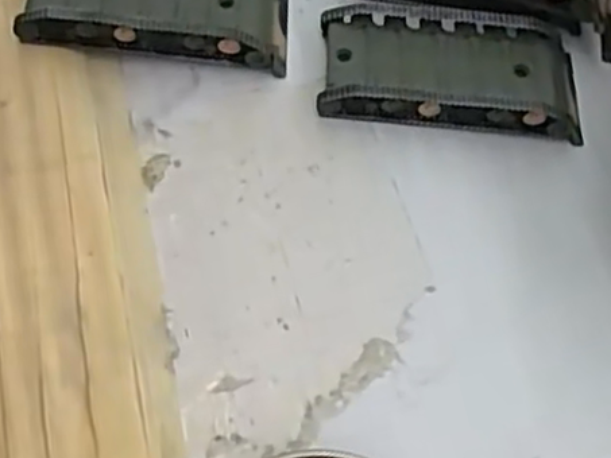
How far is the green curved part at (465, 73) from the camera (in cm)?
32.9
